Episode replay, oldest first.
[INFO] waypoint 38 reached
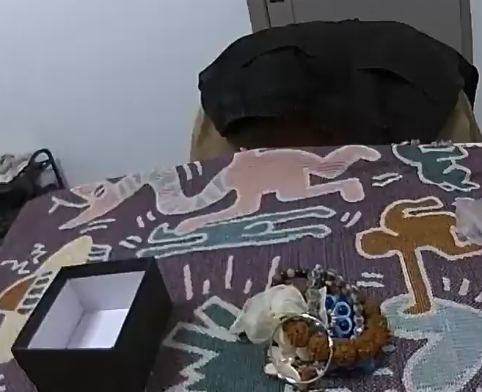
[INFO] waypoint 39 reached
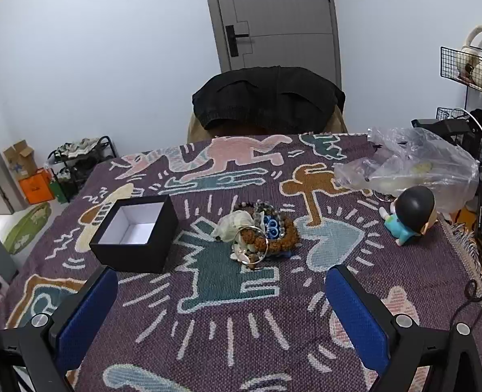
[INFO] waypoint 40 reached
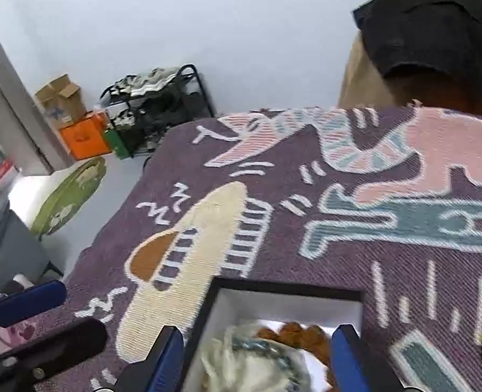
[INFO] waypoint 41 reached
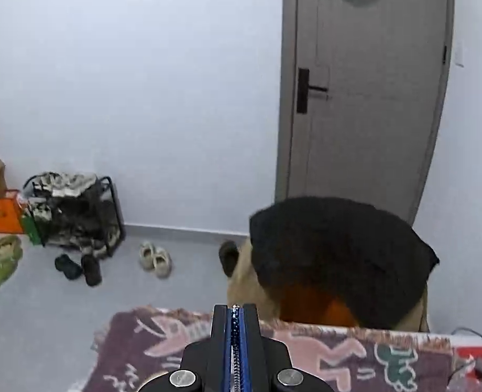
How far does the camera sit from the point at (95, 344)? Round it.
0.65 m
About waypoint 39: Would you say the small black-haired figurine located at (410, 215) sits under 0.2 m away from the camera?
No
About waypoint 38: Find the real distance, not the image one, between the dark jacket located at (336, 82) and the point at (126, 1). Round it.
1.28 m
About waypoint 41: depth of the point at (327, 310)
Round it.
0.85 m
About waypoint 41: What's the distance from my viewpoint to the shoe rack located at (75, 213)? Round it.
1.88 m
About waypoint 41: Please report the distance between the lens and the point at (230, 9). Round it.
1.41 m
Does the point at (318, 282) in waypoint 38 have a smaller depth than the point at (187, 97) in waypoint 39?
Yes
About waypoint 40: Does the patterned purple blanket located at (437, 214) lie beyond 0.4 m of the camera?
No
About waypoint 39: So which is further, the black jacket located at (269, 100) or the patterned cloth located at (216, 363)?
The black jacket
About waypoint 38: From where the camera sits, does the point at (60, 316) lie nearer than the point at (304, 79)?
Yes
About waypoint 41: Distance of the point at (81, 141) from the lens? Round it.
1.86 m
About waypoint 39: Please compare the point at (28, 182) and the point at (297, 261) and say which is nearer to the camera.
The point at (297, 261)
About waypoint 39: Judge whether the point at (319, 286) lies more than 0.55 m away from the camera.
No
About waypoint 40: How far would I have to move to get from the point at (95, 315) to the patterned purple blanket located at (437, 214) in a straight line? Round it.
0.35 m
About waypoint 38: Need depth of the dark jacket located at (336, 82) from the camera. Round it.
0.78 m
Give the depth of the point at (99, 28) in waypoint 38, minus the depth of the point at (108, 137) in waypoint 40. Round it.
-0.43 m
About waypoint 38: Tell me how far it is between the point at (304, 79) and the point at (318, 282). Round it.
0.52 m
